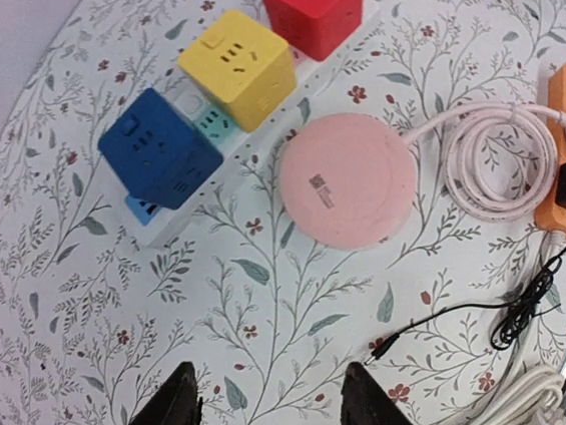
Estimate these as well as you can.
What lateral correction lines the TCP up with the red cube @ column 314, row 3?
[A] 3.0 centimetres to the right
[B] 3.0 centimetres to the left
[A]
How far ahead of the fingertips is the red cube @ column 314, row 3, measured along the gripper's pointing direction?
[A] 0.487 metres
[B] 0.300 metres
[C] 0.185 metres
[C]
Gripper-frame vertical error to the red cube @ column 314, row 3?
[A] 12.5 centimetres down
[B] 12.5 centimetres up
[B]
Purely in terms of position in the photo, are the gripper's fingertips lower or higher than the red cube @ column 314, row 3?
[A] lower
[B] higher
[A]
